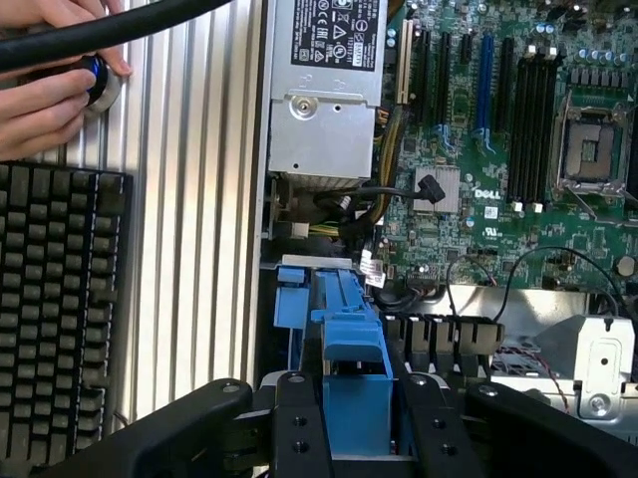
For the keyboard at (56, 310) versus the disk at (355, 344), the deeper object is the keyboard.
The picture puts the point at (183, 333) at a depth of 41.5 centimeters.
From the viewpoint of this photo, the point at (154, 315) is 41.3 centimeters away.
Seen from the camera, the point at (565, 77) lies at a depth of 38.8 centimeters.
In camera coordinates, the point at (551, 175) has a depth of 39.3 centimeters.
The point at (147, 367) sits 41.7 centimeters from the camera.
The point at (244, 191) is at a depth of 40.6 centimeters.
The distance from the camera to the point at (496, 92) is 38.6 centimeters.
